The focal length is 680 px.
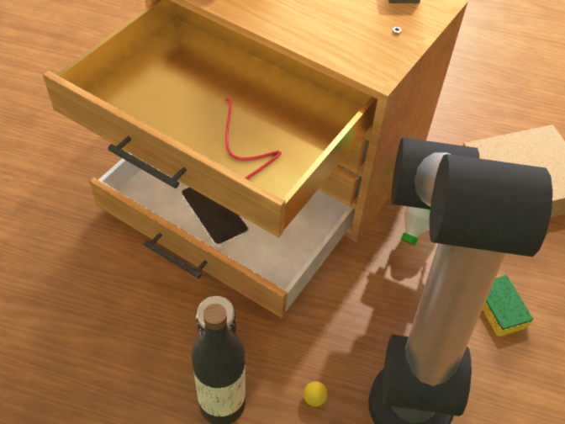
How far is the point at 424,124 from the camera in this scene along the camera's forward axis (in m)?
1.352

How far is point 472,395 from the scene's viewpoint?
45.07 inches

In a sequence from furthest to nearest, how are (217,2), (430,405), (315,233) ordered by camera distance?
(315,233)
(217,2)
(430,405)

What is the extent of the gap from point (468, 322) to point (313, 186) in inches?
11.55

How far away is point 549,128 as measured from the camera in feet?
4.767

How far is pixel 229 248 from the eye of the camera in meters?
1.286

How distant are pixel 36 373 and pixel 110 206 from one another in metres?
0.330

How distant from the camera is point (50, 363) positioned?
115.3cm

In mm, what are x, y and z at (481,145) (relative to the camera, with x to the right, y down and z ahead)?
(416, -138, 1413)

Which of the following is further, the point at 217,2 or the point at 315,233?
the point at 315,233

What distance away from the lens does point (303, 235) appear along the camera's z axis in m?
1.312

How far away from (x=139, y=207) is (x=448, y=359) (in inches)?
24.36

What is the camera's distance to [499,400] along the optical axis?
1.142m

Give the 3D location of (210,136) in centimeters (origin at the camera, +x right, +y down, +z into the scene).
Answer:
(-11.3, -11.9, 107.9)

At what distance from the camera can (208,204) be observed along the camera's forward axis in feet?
4.386

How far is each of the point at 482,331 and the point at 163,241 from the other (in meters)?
0.606

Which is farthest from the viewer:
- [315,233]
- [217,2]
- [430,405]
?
[315,233]

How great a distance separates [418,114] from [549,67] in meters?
0.603

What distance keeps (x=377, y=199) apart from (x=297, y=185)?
40.3 cm

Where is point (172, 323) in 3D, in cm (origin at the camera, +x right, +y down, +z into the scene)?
(-19.4, 19.7, 120.7)

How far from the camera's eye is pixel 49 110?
1511 mm

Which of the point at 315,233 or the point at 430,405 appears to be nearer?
the point at 430,405
